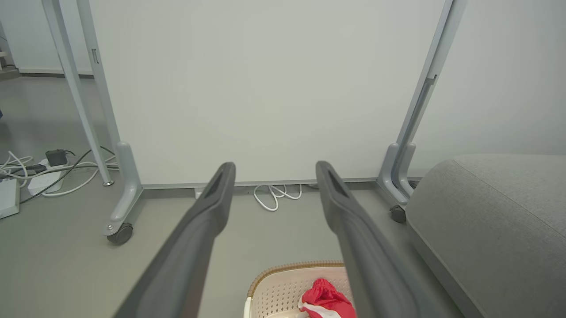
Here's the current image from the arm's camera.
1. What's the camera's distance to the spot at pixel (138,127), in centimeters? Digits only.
65.1
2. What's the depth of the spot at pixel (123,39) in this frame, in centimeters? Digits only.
53.7
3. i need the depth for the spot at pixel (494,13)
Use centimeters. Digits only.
64.4
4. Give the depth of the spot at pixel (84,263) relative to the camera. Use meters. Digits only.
0.559
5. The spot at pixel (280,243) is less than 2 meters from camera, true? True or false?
true
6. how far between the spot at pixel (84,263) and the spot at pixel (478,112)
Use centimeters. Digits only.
141.2
